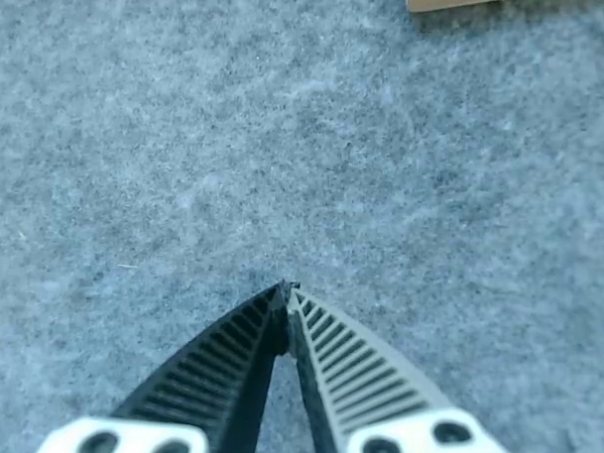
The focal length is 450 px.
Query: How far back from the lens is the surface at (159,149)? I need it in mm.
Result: 145 millimeters from the camera.
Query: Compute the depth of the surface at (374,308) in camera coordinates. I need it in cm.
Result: 12.8 centimeters from the camera.
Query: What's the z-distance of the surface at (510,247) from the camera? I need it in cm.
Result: I'd say 12.0 centimeters.
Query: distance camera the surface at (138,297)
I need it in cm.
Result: I'd say 14.4 centimeters.
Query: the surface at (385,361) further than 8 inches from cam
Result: No
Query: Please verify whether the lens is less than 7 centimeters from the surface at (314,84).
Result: No
